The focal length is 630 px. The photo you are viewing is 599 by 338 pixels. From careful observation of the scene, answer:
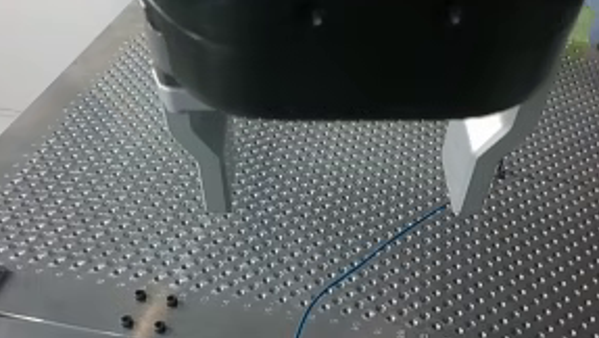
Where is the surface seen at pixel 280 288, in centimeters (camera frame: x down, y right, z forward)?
(11.3, -1.8, 59.2)

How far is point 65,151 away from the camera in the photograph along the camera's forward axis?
2.442 ft

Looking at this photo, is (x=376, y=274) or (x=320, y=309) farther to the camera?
(x=376, y=274)

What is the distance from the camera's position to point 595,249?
0.658m

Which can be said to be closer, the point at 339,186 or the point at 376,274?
the point at 376,274

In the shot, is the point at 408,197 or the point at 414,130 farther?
the point at 414,130

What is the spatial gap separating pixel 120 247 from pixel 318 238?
0.650 feet

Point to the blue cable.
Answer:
(343, 276)

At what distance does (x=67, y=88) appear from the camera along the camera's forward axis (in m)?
0.855

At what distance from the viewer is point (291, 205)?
0.688 meters

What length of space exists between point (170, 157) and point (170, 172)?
2.8 cm

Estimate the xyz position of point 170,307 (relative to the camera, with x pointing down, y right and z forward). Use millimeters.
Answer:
(125, -116, 567)

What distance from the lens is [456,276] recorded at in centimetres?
61.7

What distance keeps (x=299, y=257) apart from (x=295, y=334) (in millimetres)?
96

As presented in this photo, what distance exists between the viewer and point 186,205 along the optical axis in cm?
67.9

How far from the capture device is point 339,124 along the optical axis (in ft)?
2.693

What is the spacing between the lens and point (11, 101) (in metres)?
1.971

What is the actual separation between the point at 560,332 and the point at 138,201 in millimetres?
436
